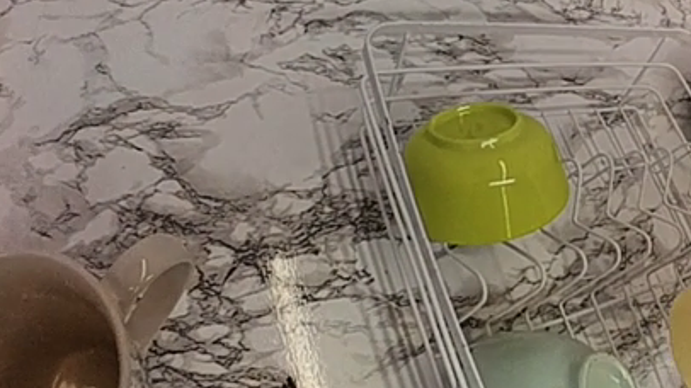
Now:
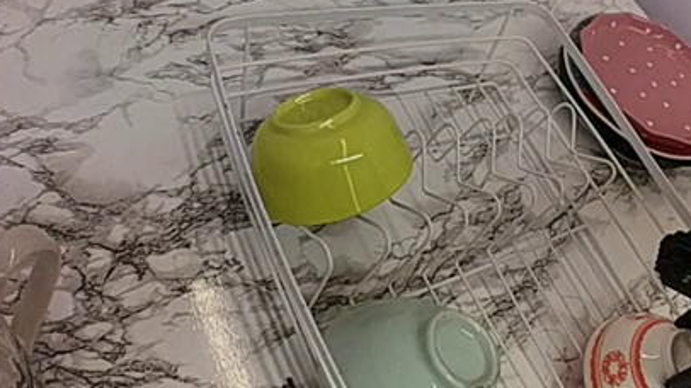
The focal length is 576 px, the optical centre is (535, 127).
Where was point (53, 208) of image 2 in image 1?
[172, 198]
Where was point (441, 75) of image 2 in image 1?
[582, 94]
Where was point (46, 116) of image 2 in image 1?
[169, 98]
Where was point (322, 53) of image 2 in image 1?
[463, 59]
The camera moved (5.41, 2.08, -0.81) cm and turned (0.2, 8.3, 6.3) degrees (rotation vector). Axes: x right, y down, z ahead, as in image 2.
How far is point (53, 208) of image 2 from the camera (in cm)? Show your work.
Same point in image 1: (172, 198)
Lens distortion: too large to triangulate
Estimated depth ~ 30.1 cm
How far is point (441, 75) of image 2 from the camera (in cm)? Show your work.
Same point in image 1: (582, 94)
Lens distortion: small
Corrected for the turn = (582, 94) rotated by (-0.2, -8.3, -6.3) degrees = (495, 96)
Disparity in x = 495 - 441 = 54 px
Pixels from centre = 495 - 535 = -40 px
Depth = (focal length * move right - pixels from centre * move ahead) / disparity = (576 * 5.41 - (-40) * (-0.81)) / 54 = (3116.16 - 32.4) / 54 = 3083.76 / 54 = 57.1 cm
